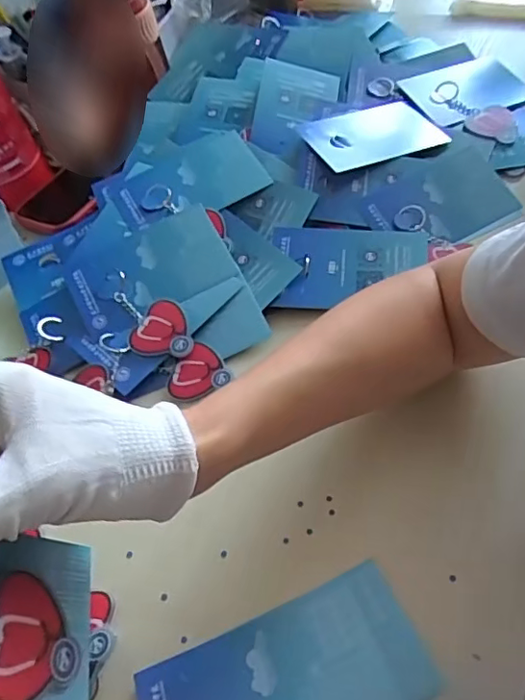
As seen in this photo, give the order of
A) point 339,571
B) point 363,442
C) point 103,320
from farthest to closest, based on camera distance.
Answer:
point 103,320 > point 363,442 > point 339,571

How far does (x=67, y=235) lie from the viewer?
21.65 inches

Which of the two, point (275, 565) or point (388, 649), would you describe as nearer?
point (388, 649)

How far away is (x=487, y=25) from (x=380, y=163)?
391 millimetres

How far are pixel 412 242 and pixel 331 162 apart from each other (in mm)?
105

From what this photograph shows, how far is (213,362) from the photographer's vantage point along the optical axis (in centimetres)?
44.6

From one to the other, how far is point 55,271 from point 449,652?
0.45m

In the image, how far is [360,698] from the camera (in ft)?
0.95

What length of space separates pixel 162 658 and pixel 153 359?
21.8cm

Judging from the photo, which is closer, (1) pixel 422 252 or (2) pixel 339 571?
(2) pixel 339 571

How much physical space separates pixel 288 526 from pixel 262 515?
0.02m

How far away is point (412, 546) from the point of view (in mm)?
342

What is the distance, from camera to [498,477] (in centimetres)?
35.6

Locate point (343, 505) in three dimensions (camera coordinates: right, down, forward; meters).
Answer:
(0.055, 0.105, 0.364)

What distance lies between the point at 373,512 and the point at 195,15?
2.164 feet

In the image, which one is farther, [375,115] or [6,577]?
[375,115]

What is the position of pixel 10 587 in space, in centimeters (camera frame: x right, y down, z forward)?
(-10.2, 9.7, 22.7)

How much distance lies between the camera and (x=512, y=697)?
0.921ft

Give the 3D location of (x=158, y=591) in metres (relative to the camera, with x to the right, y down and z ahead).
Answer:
(-0.066, 0.155, 0.350)

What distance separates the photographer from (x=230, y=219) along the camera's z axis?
510 mm

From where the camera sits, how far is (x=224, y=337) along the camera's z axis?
45.7 cm

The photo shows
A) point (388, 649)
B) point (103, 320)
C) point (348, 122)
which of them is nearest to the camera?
point (388, 649)

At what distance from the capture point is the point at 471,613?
310 millimetres
